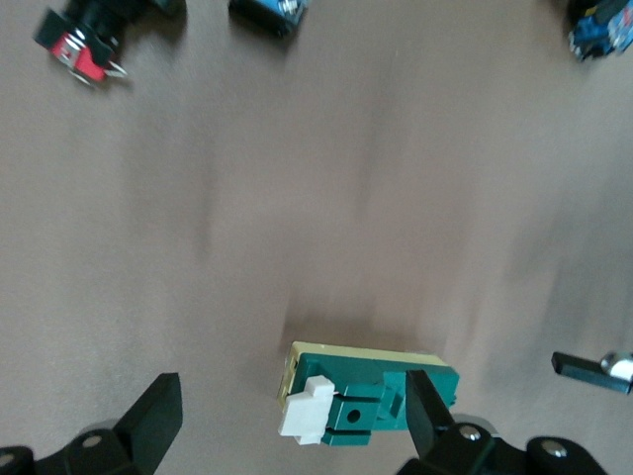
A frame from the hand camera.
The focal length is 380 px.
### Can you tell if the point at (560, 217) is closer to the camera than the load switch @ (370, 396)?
no

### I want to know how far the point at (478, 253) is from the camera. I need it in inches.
I'd estimate 11.5 in.

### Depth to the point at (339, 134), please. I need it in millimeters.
The depth is 235 mm.

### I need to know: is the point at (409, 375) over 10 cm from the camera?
yes

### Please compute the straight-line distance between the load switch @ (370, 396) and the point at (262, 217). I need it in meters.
roughly 0.125 m

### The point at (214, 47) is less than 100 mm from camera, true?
no

